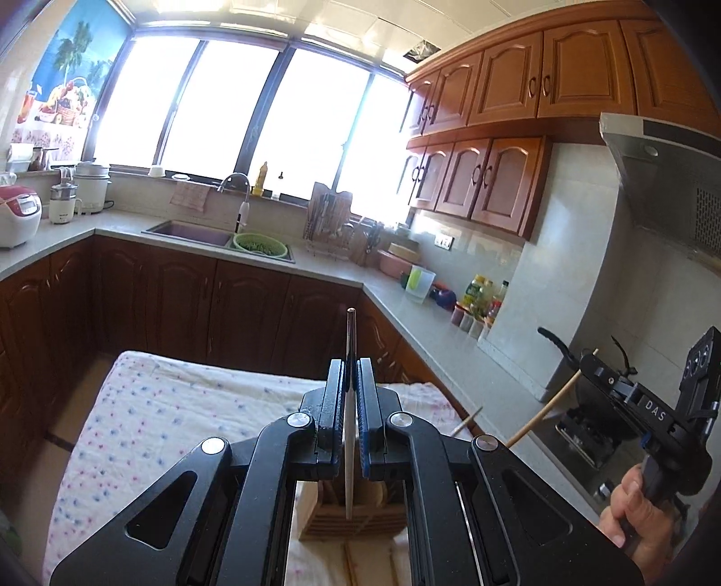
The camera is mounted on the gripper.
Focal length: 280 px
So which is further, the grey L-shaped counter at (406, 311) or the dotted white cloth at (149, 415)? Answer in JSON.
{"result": "grey L-shaped counter"}
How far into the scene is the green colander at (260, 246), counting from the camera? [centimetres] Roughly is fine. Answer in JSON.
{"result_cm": 142}
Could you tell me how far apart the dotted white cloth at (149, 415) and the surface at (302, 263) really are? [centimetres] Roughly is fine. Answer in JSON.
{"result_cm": 110}
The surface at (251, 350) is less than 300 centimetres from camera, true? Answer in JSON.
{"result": true}
